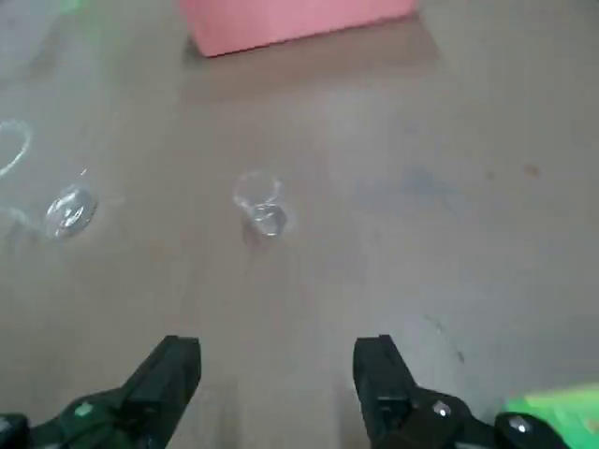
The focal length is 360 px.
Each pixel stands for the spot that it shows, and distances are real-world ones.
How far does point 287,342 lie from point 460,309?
13.1 centimetres

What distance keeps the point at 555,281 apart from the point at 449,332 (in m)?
0.09

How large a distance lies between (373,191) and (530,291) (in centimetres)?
14.8

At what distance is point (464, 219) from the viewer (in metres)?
0.30

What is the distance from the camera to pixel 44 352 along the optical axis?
315mm

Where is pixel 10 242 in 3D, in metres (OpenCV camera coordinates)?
(-0.323, 0.016, 0.397)

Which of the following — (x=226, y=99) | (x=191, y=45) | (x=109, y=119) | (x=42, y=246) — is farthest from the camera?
(x=191, y=45)

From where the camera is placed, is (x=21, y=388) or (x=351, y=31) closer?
(x=21, y=388)

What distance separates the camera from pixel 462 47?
0.42 m

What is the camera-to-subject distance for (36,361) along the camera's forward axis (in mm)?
312

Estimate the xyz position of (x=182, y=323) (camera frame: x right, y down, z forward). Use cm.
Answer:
(-10.1, 8.0, 30.3)

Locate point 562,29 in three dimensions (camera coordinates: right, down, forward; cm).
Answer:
(29.1, -22.2, 40.2)

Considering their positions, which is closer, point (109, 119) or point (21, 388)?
point (21, 388)

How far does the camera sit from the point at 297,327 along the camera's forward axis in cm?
28.2

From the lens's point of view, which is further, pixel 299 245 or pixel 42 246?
pixel 42 246

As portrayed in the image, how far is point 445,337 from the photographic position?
0.843ft

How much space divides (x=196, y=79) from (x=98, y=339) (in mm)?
352

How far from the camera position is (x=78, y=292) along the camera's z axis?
342mm

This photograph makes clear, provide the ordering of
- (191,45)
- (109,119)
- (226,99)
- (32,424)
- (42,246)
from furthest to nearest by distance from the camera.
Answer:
(191,45)
(109,119)
(226,99)
(42,246)
(32,424)

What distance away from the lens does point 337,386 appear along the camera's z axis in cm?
25.4

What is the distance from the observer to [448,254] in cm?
28.9

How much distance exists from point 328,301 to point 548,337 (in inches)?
6.05

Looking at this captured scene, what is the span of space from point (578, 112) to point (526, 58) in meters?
0.09
